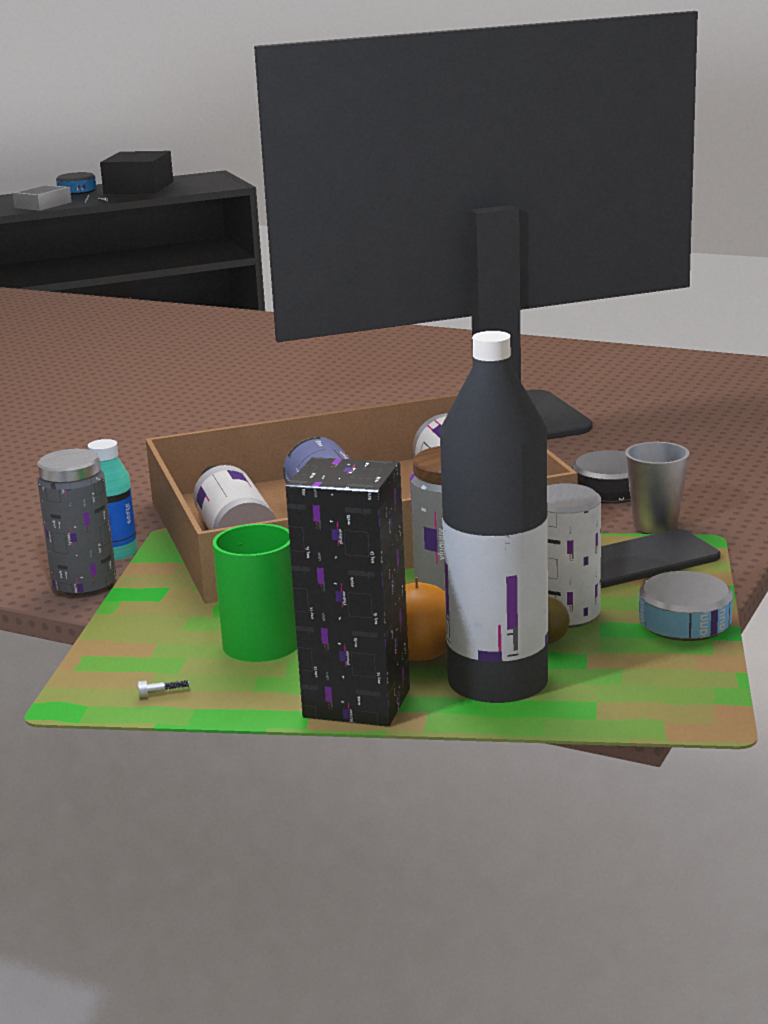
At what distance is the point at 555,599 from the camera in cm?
142.8

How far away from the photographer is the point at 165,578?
160.9 centimetres

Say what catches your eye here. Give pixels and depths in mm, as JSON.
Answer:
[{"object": "box", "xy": [349, 589], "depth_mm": 1270}, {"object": "can", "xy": [604, 475], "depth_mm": 1736}]

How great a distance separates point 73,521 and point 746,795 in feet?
4.62

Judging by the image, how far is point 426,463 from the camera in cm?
148.1

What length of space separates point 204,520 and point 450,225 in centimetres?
50.2

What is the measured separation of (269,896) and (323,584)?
119.1 cm

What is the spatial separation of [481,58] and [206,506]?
0.63 metres

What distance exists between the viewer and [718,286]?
5514 mm

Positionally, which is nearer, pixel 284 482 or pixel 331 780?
pixel 284 482

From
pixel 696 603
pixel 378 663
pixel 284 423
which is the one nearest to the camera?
pixel 378 663

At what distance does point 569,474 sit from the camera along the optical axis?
1.62 meters

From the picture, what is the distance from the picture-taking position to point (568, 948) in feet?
7.21

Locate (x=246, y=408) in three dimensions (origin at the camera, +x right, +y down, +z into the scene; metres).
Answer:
(-0.186, -0.140, 2.119)

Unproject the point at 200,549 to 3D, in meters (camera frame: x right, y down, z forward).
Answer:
(-0.178, 0.036, 1.526)

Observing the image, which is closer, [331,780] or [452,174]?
[452,174]

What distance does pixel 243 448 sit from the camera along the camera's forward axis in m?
1.82

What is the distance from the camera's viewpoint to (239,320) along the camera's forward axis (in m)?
2.54
